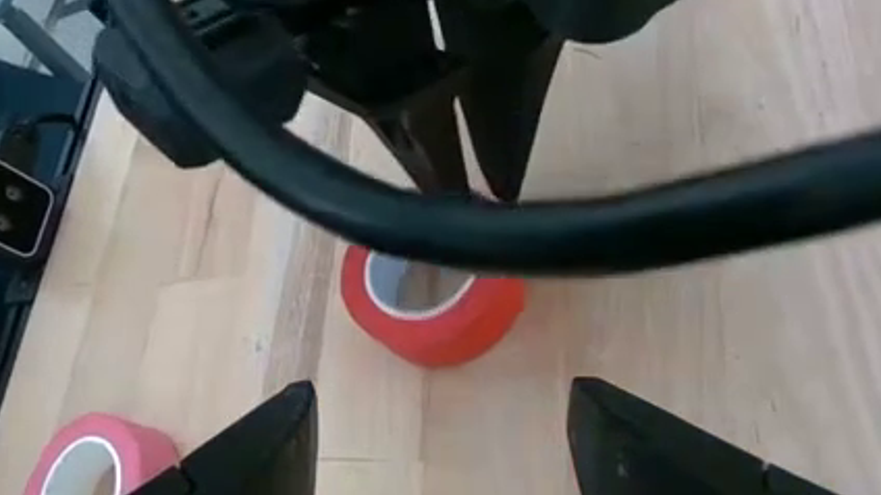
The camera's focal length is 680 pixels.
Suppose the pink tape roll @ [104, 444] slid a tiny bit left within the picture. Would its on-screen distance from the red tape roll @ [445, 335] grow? yes
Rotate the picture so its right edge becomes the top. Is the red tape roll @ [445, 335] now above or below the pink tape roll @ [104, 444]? above
